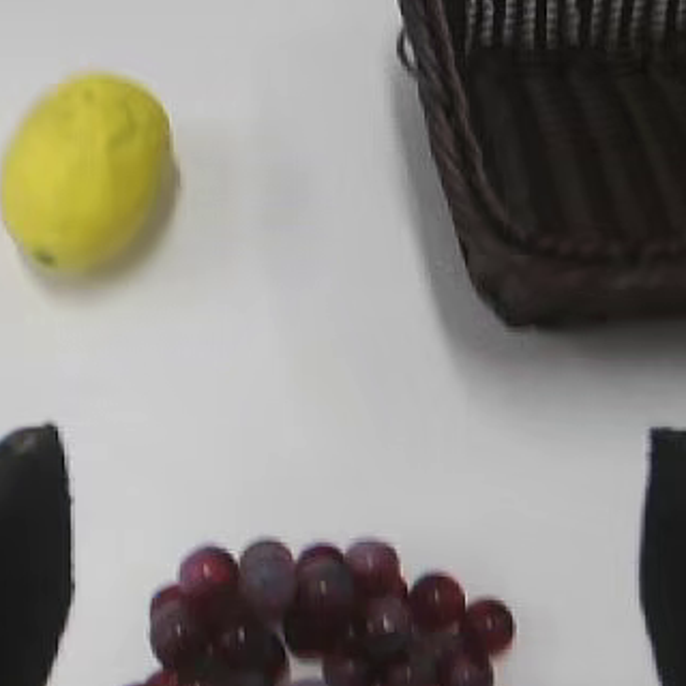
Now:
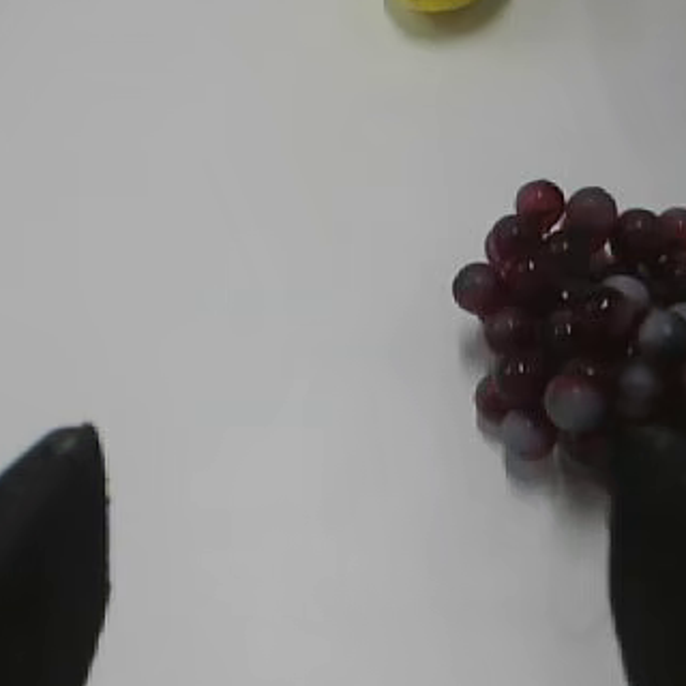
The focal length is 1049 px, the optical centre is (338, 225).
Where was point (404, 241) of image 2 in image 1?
hidden
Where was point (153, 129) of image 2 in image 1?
out of view
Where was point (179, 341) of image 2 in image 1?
out of view
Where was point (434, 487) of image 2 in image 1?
out of view
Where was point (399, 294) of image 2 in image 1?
hidden
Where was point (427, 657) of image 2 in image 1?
out of view
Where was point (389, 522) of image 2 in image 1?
out of view
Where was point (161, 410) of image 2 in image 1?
out of view
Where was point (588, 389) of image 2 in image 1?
out of view
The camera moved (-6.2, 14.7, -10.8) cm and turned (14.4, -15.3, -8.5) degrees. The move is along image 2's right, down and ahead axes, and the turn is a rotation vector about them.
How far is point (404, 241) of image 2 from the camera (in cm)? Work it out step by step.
Same point in image 1: hidden, so can't triangulate
Estimated depth: about 43.3 cm
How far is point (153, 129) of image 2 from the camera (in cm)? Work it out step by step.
Same point in image 1: out of view, so can't triangulate
Estimated depth: about 48.1 cm
